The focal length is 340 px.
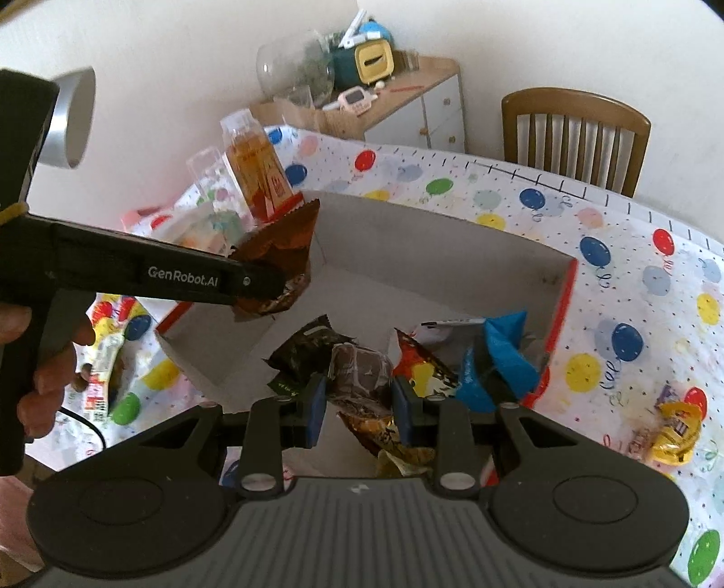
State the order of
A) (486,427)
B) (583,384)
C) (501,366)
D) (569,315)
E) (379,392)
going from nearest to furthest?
1. (486,427)
2. (379,392)
3. (501,366)
4. (583,384)
5. (569,315)

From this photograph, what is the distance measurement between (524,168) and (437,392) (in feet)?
1.36

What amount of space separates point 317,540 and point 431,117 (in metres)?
0.99

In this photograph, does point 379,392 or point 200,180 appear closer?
point 379,392

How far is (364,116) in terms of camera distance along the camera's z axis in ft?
2.19

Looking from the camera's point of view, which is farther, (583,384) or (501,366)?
(583,384)

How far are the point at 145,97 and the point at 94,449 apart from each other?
26.52 inches

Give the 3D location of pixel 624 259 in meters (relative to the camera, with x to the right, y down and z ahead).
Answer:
(0.318, -0.051, 0.311)

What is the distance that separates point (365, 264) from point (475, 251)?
5.28 inches

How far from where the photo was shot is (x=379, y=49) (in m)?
0.79

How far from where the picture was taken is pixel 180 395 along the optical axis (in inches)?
12.63

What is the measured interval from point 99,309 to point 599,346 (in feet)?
2.16

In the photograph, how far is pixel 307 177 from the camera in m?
0.56

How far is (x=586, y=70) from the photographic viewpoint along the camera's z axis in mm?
630

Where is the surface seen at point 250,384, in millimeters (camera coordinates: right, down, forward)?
(-107, 82, 319)

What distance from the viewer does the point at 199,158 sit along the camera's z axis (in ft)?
1.36

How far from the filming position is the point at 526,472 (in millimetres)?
55

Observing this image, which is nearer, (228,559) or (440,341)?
(228,559)

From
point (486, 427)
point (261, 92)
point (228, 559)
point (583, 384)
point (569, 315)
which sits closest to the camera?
point (228, 559)

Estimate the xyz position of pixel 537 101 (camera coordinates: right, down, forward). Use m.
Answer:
(0.460, -0.515, 0.665)

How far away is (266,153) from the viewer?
0.41 metres

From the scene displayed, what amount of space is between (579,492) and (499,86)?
1.16 metres

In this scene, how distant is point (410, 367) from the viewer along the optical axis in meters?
0.22
